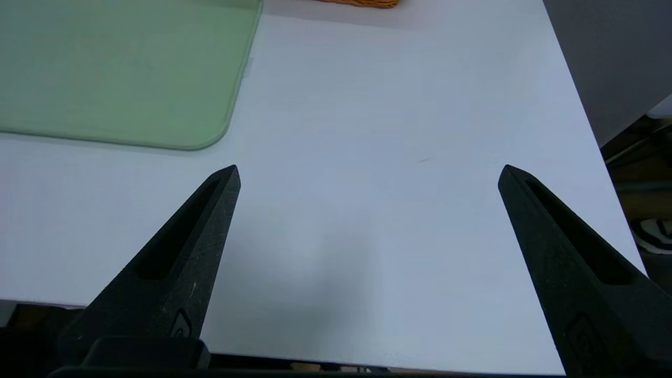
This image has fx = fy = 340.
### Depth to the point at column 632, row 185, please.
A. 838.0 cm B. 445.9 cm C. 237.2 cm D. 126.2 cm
D. 126.2 cm

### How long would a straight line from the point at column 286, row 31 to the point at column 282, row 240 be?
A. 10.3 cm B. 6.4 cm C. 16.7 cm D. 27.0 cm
D. 27.0 cm

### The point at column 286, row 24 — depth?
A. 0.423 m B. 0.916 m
A. 0.423 m

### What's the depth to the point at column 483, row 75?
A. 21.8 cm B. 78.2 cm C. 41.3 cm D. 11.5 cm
C. 41.3 cm

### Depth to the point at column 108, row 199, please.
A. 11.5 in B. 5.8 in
A. 11.5 in

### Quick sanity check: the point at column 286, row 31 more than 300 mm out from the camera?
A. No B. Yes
B. Yes

